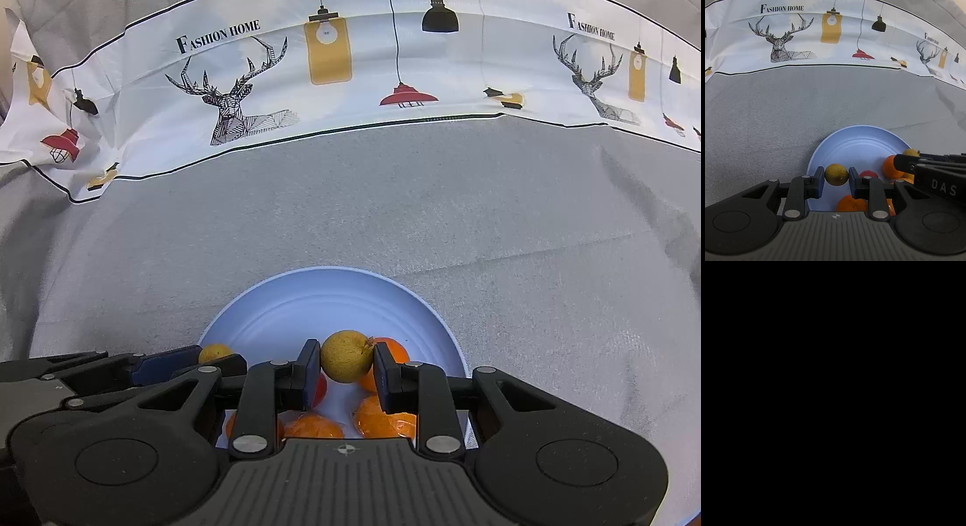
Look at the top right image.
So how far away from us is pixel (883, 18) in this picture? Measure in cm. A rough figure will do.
40 cm
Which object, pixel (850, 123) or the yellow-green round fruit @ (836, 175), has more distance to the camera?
pixel (850, 123)
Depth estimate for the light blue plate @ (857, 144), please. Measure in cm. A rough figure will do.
24 cm
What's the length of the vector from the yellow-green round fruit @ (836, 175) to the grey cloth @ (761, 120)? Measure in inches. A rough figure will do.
7 in
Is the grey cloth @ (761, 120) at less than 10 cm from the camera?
no
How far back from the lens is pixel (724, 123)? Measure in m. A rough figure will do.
0.21 m
